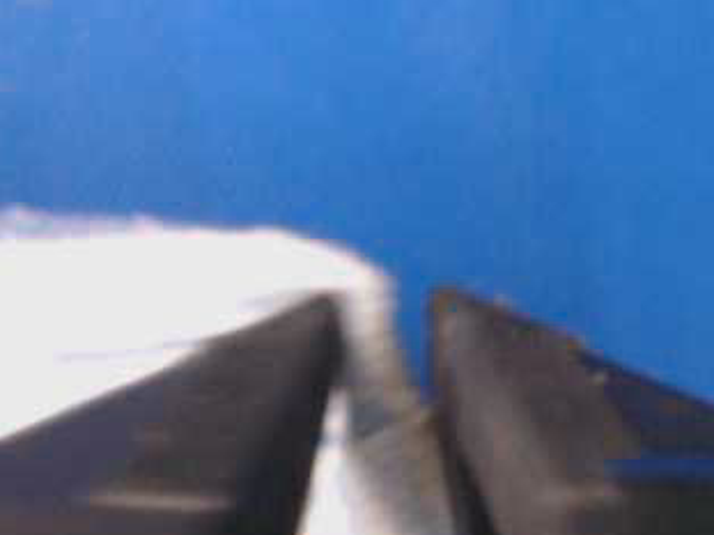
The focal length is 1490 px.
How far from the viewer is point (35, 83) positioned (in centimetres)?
24.3

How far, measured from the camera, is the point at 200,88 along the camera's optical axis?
0.25 meters

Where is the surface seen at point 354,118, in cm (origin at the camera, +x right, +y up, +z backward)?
(0.0, 2.5, -24.9)

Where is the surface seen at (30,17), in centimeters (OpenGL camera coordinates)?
(-5.3, 4.1, -24.5)

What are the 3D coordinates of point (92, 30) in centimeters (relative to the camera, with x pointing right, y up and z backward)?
(-4.3, 3.9, -24.6)

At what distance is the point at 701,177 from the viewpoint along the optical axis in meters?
0.26

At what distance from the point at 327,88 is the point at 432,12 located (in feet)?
0.08

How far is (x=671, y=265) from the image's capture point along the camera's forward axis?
25.3cm

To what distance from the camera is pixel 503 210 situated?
9.86 inches

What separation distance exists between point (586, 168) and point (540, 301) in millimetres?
25

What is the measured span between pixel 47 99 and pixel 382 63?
0.06m

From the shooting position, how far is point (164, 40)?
24.7cm

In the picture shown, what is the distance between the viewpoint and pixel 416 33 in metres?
0.25

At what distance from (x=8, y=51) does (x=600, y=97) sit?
0.10 m

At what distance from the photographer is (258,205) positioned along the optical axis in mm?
244

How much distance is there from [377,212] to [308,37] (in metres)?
0.03

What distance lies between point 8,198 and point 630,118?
10.5 cm

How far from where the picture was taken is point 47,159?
0.790ft
